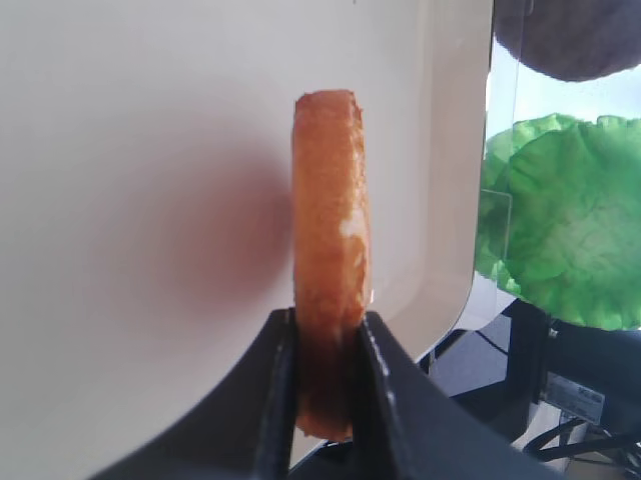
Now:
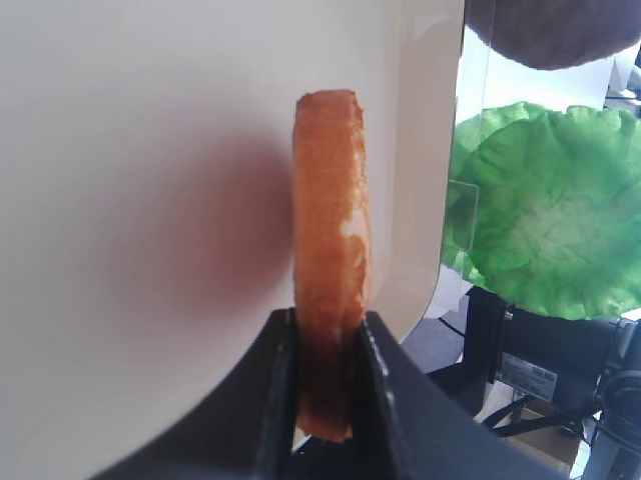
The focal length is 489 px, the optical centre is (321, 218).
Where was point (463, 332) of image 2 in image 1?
[506, 350]
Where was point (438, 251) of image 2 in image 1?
[471, 259]
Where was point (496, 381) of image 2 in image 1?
[541, 402]
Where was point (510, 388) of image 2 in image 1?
[557, 410]
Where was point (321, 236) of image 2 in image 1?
moved
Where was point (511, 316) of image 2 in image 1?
[555, 334]
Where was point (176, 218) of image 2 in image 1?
[224, 212]
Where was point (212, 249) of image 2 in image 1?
[255, 242]
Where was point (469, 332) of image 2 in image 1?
[512, 350]
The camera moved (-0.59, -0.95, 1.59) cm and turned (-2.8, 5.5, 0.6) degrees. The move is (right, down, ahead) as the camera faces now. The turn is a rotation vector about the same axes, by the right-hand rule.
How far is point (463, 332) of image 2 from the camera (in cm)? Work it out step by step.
Same point in image 1: (506, 350)
Lens distortion: small
Corrected for the turn = (506, 350) rotated by (2.8, -5.5, -0.6) degrees = (453, 319)
Shift in y = 319 - 332 = -13 px
Pixels from centre = 319 - 218 = 101 px
Depth = (focal length × move down - pixels from centre × move ahead) / shift = (489 × (-0.95) - 101 × 1.59) / (-13) = (-464.55 - 160.59) / (-13) = -625.14 / (-13) = 48.1 cm
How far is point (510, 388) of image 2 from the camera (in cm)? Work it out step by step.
Same point in image 1: (557, 410)
Lens distortion: small
Corrected for the turn = (557, 410) rotated by (2.8, -5.5, -0.6) degrees = (500, 374)
Shift in y = 374 - 388 = -14 px
Pixels from centre = 374 - 218 = 156 px
Depth = (focal length × move down - pixels from centre × move ahead) / shift = (489 × (-0.95) - 156 × 1.59) / (-14) = (-464.55 - 248.04) / (-14) = -712.59 / (-14) = 50.9 cm
